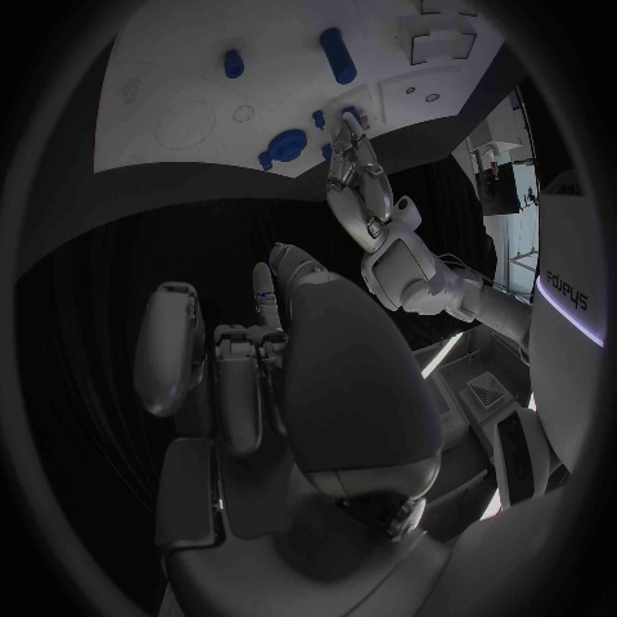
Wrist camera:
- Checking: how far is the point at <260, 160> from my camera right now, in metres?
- 0.23 m
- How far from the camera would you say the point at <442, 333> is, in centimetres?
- 113 cm
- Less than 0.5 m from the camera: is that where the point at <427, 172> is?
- no
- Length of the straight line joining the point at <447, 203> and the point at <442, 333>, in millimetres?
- 859 mm
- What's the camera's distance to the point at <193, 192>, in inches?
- 9 in
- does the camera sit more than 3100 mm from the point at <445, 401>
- no
